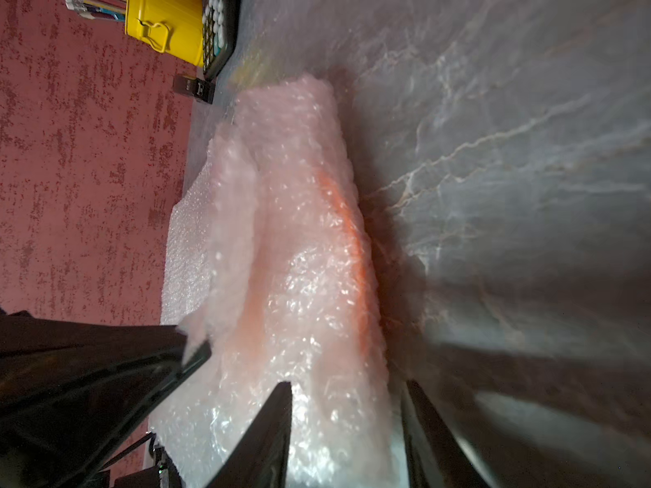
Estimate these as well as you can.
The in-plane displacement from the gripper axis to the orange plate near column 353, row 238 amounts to 0.2 inches to the right and 1.4 inches up.
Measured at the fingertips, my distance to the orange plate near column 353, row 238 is 2.2 inches.
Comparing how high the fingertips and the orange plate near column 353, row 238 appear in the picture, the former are lower.
